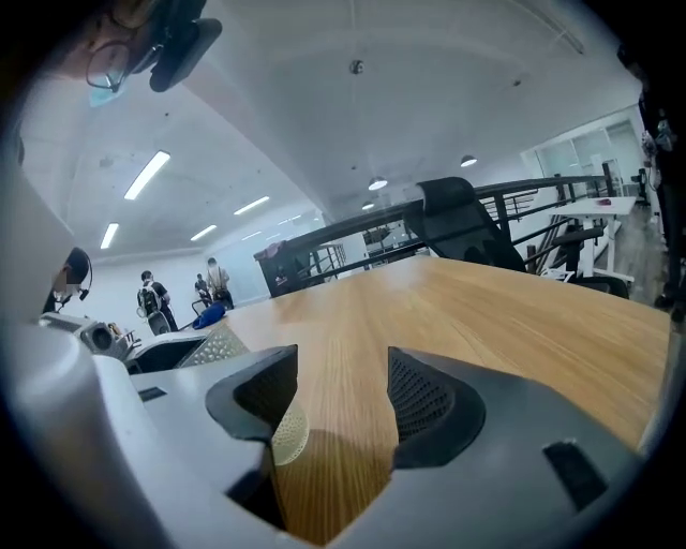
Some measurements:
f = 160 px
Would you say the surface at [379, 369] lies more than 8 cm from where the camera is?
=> Yes.
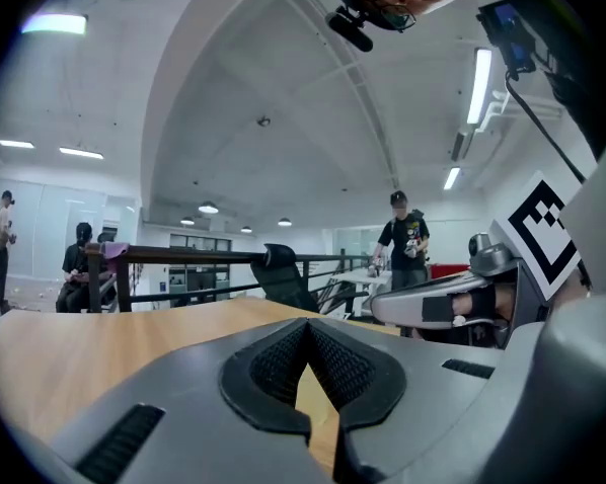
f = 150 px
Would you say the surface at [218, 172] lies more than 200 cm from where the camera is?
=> Yes.
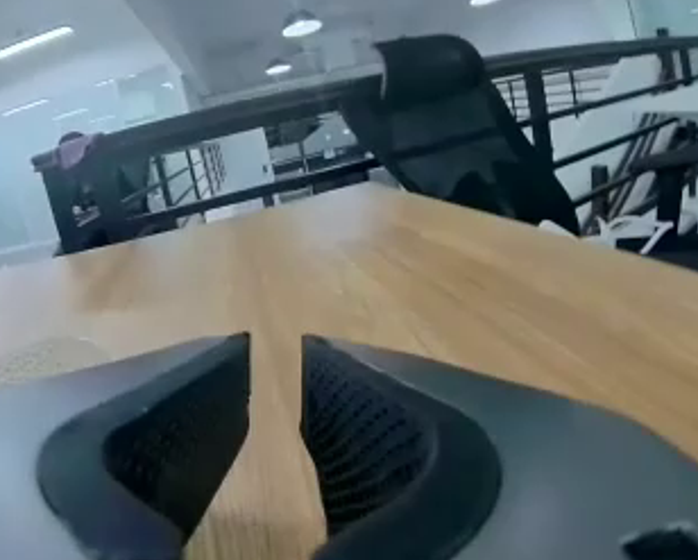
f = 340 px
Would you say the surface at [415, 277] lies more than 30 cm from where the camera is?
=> Yes.
